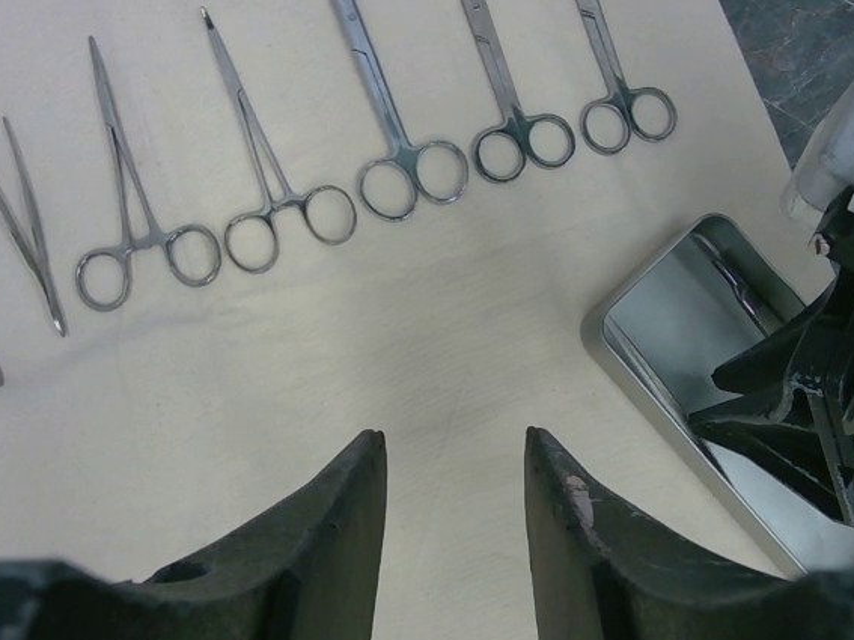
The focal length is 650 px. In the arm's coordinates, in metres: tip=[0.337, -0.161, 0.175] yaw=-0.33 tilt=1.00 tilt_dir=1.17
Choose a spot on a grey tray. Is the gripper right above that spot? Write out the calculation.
Grey tray: at (671, 324)
Where the gripper would land: (419, 443)
Gap right in the image ≈ 0.126 m
Gap up in the image ≈ 0.058 m
Image right, in the arm's axes = (cos(yaw), sin(yaw)) = (cos(-0.33), sin(-0.33)) = (0.946, -0.324)
Image up, in the arm's axes = (-sin(yaw), cos(yaw)) = (0.324, 0.946)
Move = gap right * image right + gap up * image up = 0.126 * (0.946, -0.324) + 0.058 * (0.324, 0.946) = (0.138, 0.014) m
New position = tip + move = (0.337, -0.161) + (0.138, 0.014) = (0.475, -0.147) m
Length of the move = sqrt(0.138^2 + 0.014^2) = 0.139 m
Lined up (within 0.02 m)? 0.139 >= 0.02, so no
